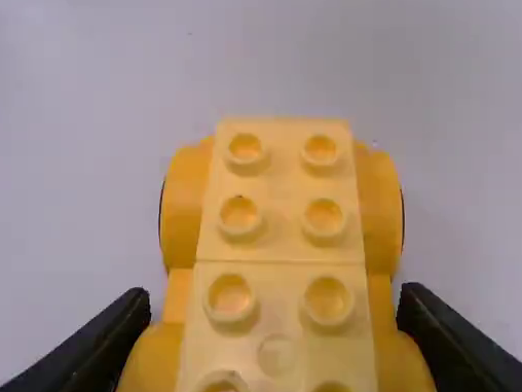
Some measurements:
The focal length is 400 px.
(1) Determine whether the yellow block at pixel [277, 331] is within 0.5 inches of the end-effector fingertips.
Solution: Nope
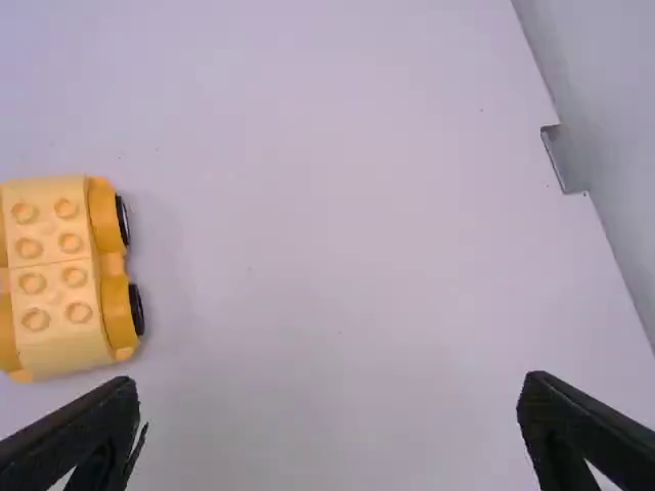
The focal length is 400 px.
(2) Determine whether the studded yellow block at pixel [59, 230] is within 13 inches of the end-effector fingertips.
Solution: Yep
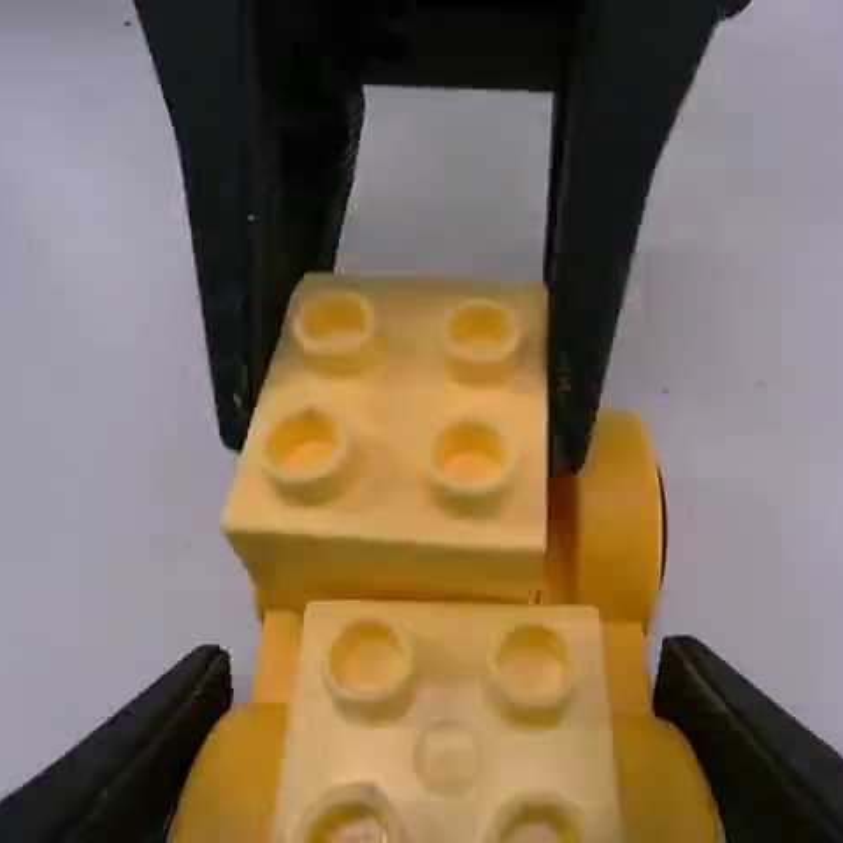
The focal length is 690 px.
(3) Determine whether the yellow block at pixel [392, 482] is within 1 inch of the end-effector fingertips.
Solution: Nope
